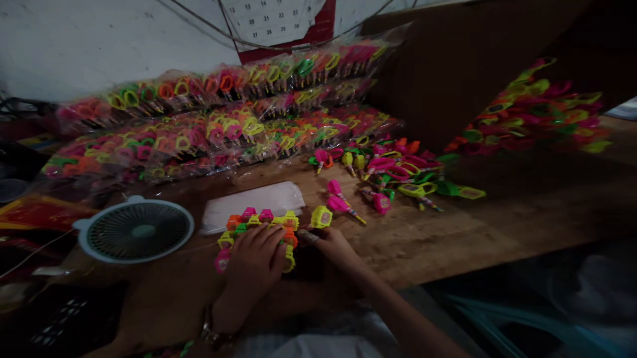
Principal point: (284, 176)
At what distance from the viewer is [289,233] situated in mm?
275

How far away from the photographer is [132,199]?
329 mm

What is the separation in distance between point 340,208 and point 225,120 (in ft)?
1.492

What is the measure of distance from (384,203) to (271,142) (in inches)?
16.10

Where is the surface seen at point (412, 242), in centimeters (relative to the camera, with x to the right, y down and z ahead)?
(27.1, 18.5, 32.7)

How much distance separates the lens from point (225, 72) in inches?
18.34

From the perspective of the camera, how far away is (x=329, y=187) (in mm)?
437

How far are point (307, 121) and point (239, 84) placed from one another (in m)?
0.280

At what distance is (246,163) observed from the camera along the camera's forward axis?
0.604 metres

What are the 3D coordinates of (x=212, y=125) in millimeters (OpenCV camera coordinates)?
(-199, -188, 426)

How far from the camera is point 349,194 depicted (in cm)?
43.8

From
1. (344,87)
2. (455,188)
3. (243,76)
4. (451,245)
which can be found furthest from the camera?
(344,87)

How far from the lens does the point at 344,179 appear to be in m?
0.481

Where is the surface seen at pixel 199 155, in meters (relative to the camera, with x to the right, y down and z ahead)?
(-0.278, -0.093, 0.509)

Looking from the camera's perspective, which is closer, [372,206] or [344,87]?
[372,206]

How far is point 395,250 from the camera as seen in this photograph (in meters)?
0.321

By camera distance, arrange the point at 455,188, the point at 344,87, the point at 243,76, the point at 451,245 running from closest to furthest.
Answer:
the point at 451,245
the point at 455,188
the point at 243,76
the point at 344,87

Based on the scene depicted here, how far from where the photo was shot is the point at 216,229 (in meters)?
0.411

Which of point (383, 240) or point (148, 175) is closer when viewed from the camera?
point (383, 240)

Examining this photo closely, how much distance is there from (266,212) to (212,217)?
0.219m

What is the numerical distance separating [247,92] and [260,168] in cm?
35.2

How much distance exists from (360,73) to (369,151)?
0.393 m

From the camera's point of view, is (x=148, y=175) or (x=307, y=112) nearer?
(x=148, y=175)
